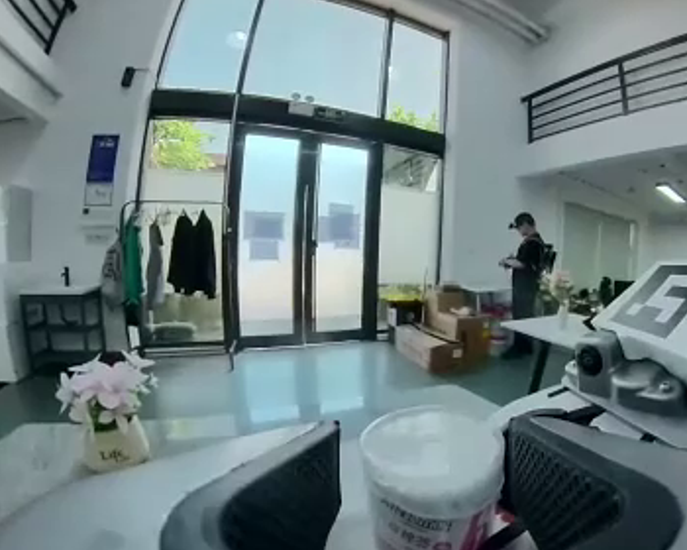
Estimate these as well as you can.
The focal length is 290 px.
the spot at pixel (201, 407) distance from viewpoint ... 2.08 m
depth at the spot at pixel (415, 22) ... 3.32 m
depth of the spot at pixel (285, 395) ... 2.29 m
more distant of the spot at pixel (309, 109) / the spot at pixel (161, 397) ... the spot at pixel (309, 109)
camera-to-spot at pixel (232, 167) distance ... 3.08 m
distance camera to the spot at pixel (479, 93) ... 3.37 m
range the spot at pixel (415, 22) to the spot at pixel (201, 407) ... 4.97 m
